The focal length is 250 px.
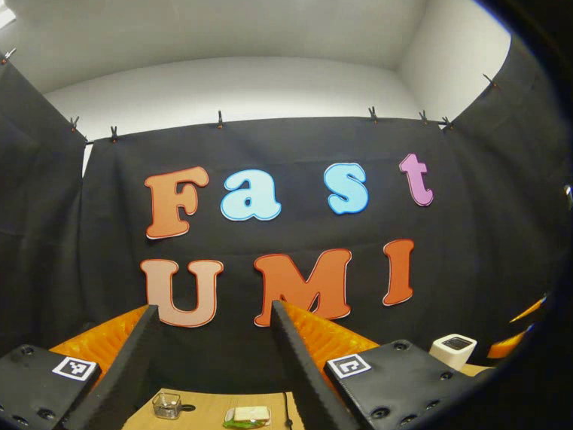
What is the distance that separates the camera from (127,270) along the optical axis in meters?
0.682

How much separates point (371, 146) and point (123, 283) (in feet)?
3.935

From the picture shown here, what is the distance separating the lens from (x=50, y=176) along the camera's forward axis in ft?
1.636

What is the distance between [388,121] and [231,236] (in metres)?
1.043

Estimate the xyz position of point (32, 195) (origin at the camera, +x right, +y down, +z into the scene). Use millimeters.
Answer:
(-737, -48, 401)

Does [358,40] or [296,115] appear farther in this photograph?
[358,40]

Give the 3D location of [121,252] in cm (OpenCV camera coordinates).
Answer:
(-57.2, 17.0, 69.3)

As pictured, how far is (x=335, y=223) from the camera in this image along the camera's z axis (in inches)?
33.67

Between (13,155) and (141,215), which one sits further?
(141,215)

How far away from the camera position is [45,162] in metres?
0.471

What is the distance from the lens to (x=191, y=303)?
2.290 feet

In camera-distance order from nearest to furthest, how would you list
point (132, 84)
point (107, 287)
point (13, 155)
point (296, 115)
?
point (13, 155) < point (107, 287) < point (296, 115) < point (132, 84)

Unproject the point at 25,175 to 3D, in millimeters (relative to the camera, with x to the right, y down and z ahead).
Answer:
(-749, -118, 371)

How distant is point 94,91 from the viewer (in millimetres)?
1471

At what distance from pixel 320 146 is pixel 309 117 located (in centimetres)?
23.3

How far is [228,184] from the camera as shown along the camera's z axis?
2.787 ft

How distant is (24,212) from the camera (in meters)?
0.359

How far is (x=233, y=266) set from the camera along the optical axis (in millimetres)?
754

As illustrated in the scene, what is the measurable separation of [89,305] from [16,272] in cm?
33.4

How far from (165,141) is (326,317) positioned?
103.6 centimetres

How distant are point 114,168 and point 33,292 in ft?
2.251

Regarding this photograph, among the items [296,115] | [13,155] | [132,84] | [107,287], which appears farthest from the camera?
[132,84]
